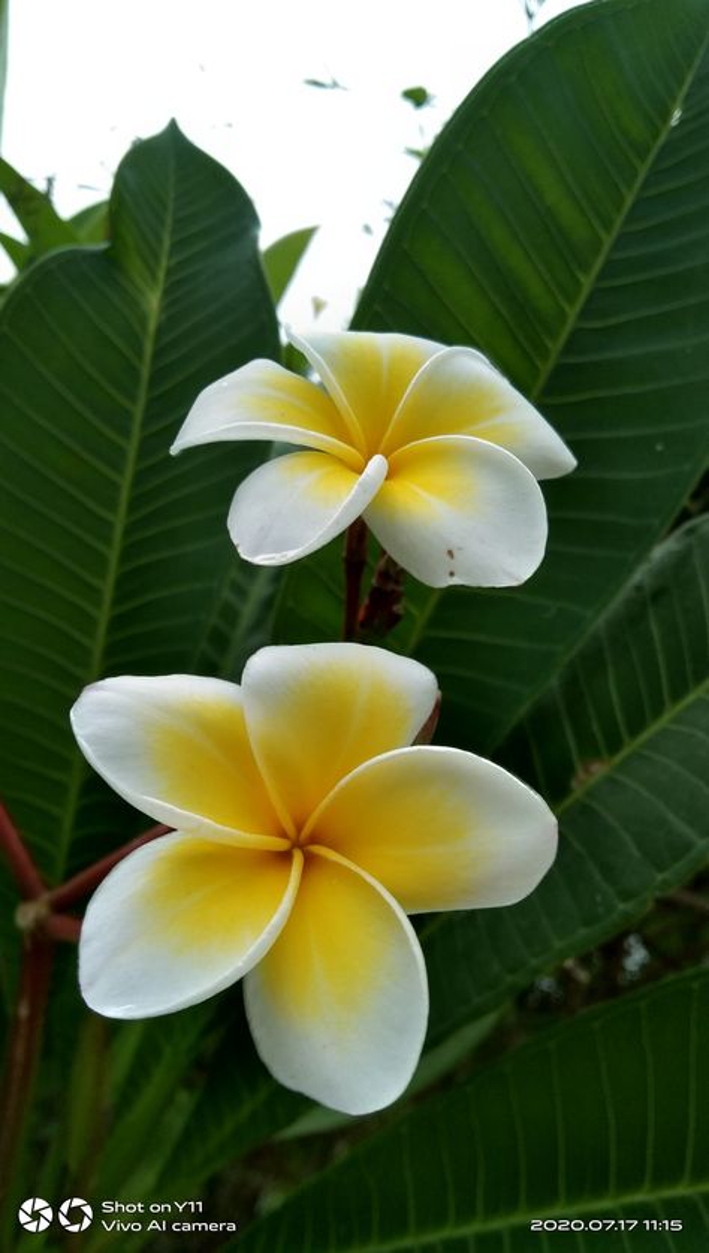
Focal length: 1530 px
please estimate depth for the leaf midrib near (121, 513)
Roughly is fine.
31 cm.
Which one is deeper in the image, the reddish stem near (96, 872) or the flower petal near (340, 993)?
The reddish stem.
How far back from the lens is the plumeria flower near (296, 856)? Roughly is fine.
22 cm.
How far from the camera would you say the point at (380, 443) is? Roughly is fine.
25 cm.
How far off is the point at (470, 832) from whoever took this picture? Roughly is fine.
21 cm.
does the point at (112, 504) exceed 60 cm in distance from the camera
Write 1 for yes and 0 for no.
0
